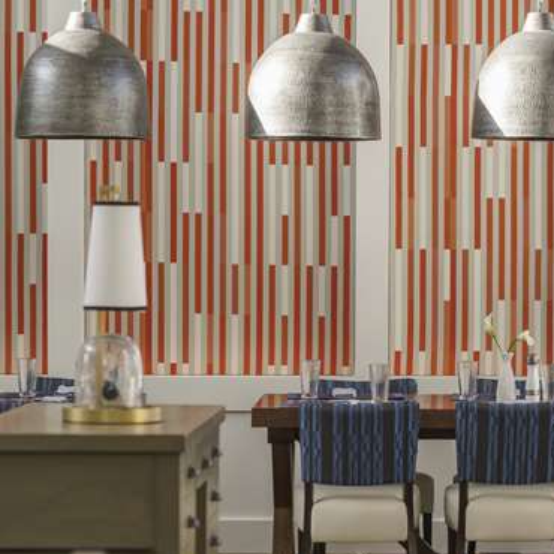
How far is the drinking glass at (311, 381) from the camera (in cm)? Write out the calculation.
Endpoints: (311, 359), (308, 398)
Actual span: about 16.5 cm
Span in the image = sqrt((311 - 308)^2 + (398 - 359)^2) = 39 px
Focal length: about 2890 px
Distance = focal length * actual span / span in the image = 2890 * 16.5 / 39 = 1222.7 cm
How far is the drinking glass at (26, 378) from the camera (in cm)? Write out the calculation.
Endpoints: (26, 357), (26, 399)
Actual span: about 18.1 cm
Span in the image = 399 - 357 = 42 px
Distance = focal length * actual span / span in the image = 2890 * 18.1 / 42 = 1245.5 cm
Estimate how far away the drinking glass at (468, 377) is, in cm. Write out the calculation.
Endpoints: (467, 359), (467, 399)
Actual span: about 16.5 cm
Span in the image = 399 - 359 = 40 px
Distance = focal length * actual span / span in the image = 2890 * 16.5 / 40 = 1192.1 cm
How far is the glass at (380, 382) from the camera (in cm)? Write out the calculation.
Endpoints: (379, 363), (379, 402)
Actual span: about 15.8 cm
Span in the image = 402 - 363 = 39 px
Distance = focal length * actual span / span in the image = 2890 * 15.8 / 39 = 1170.8 cm
